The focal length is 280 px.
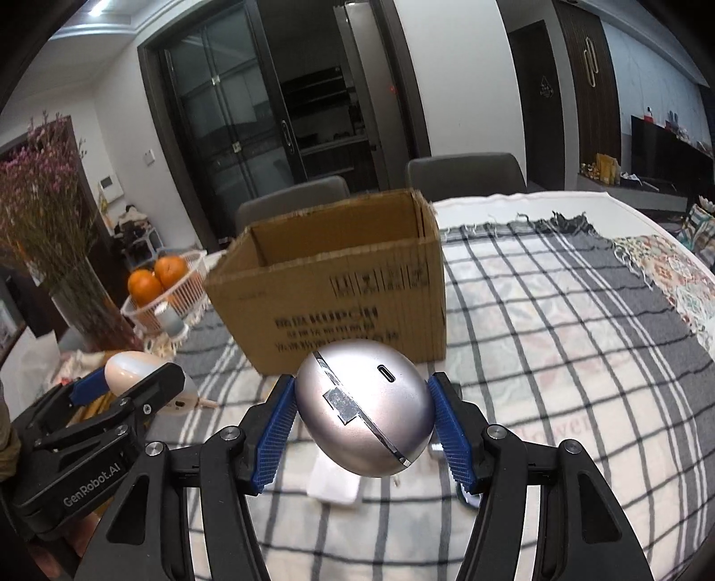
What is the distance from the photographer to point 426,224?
0.850ft

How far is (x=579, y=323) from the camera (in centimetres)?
27.2

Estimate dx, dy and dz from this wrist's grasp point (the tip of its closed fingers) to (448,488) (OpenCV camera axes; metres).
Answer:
(0.071, 0.114, 0.057)

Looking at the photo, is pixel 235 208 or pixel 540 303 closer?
pixel 540 303

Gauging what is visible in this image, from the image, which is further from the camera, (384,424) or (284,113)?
(284,113)

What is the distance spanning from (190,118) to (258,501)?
1.963m

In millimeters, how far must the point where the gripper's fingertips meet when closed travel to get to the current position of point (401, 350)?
154

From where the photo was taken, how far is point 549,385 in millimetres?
229

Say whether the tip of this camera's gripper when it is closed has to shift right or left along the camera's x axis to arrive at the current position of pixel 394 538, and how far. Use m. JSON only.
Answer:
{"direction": "right", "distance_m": 0.025}

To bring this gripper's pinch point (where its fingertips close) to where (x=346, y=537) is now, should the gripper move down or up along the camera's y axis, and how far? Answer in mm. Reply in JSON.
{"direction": "down", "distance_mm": 153}

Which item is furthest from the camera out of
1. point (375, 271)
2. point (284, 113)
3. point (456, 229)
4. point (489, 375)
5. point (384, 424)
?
point (284, 113)

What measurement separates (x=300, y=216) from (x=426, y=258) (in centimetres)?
19.9

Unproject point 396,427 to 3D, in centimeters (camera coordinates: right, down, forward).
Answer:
(1.2, 4.2, 9.0)

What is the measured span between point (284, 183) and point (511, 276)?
151.6 centimetres

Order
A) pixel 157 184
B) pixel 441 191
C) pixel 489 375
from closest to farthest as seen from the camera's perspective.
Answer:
pixel 489 375, pixel 441 191, pixel 157 184

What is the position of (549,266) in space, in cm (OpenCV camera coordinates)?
(30.8, -6.9, 37.3)

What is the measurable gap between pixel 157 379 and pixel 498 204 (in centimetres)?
72.4

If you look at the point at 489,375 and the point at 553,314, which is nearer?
the point at 489,375

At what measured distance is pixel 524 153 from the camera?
1.207 meters

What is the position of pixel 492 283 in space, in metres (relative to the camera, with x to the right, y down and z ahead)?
(0.193, -0.036, 0.373)

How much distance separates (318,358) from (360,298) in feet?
0.426

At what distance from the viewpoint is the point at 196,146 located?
4.298ft

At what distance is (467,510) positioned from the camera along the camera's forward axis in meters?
0.165

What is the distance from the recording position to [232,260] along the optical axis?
299mm

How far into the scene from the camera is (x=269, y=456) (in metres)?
0.075

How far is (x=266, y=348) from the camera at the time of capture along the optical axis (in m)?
0.288

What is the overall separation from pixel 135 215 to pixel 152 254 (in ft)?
1.120
